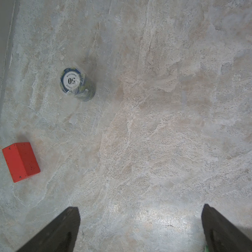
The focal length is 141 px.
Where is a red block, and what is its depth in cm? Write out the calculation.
Location: (21, 161)
Edges: (14, 143), (27, 177)
Apparent span = sqrt((27 - 14)^2 + (177 - 143)^2) = 36 px
Actual span: about 5.8 cm
Depth = focal length * actual span / apparent span = 141 * 5.8 / 36 = 22.7 cm
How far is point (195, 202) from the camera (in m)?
0.238
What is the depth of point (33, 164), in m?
0.252
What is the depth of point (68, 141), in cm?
25.6
